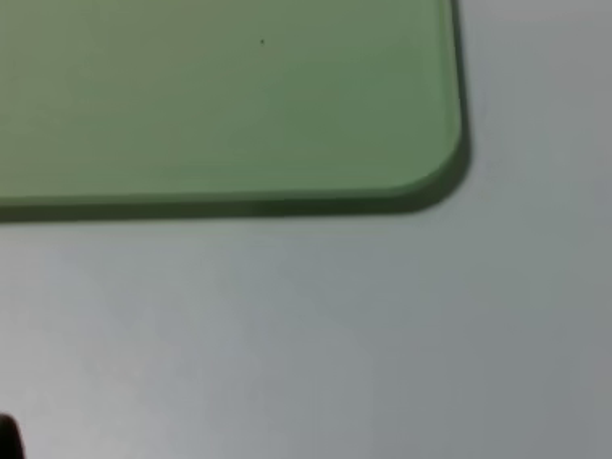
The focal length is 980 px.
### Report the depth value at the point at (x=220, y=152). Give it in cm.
about 41.3 centimeters

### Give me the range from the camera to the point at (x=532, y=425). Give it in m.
about 0.355 meters

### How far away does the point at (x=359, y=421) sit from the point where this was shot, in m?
about 0.359 meters

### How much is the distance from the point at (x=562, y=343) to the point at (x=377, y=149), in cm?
about 11.1 centimeters

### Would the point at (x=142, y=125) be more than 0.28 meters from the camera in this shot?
yes

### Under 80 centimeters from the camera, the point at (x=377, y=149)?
yes

